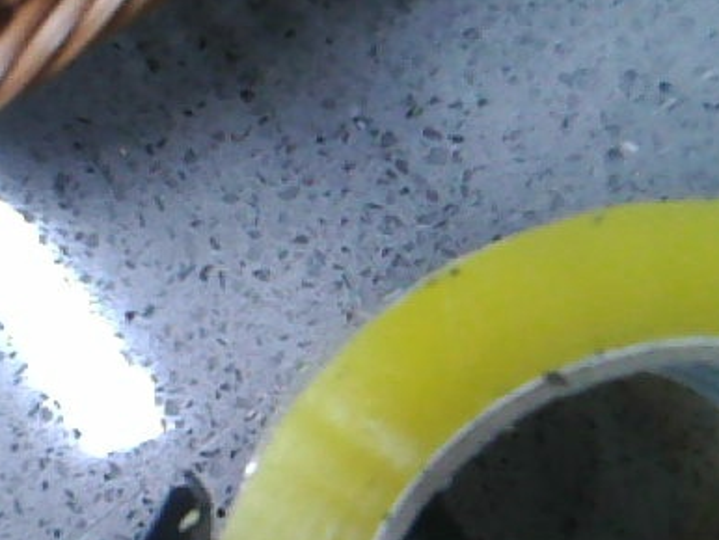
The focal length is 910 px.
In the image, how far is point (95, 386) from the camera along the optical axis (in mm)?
167

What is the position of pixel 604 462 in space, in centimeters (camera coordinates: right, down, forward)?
(4.4, 3.5, 16.8)

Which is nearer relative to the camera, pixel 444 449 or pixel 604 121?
pixel 444 449

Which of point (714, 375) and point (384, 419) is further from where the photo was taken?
point (714, 375)

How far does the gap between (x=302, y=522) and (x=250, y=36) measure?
111 millimetres

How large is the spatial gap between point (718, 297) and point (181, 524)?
0.06 metres

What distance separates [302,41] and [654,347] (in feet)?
0.35

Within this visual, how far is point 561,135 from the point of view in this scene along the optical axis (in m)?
0.17

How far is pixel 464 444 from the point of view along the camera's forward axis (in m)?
0.09

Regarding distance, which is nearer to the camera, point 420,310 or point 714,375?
point 420,310

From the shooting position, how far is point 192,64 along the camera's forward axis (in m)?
0.17

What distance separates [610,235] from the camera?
0.09 metres

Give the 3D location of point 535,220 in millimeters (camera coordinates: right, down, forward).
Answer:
(32, -9, 174)

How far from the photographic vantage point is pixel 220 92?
0.17m

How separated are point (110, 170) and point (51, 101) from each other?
1.7cm

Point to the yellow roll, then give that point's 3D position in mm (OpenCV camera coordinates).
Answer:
[490,434], at (12, 15, 87)

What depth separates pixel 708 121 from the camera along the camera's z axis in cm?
17.7

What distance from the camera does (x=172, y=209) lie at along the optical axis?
0.556 ft
